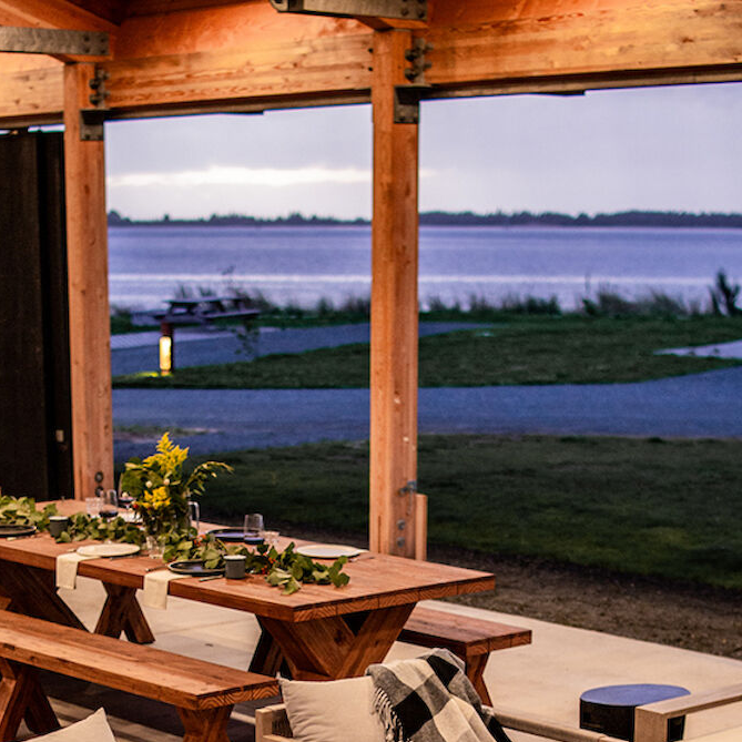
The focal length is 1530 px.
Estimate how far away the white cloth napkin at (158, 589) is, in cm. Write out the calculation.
Endpoints: (162, 568), (150, 608)
True span ≈ 16.1 cm
Apparent span = √((162 − 150)² + (608 − 568)²) = 42 px
Depth = focal length × true span ÷ apparent span = 1530 × 16.1 ÷ 42 = 586.5 cm
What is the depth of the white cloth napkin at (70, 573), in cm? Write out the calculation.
Endpoints: (72, 552), (72, 590)
True span ≈ 15.7 cm
Apparent span = 590 − 552 = 38 px
Depth = focal length × true span ÷ apparent span = 1530 × 15.7 ÷ 38 = 632.1 cm
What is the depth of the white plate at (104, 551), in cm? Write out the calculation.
Endpoints: (76, 550), (139, 550)
True span ≈ 27.0 cm
Apparent span = 139 − 76 = 63 px
Depth = focal length × true span ÷ apparent span = 1530 × 27.0 ÷ 63 = 655.7 cm
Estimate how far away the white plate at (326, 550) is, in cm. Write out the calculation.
Endpoints: (297, 546), (365, 551)
True span ≈ 28.6 cm
Apparent span = √((365 − 297)² + (551 − 546)²) = 68 px
Depth = focal length × true span ÷ apparent span = 1530 × 28.6 ÷ 68 = 643.5 cm
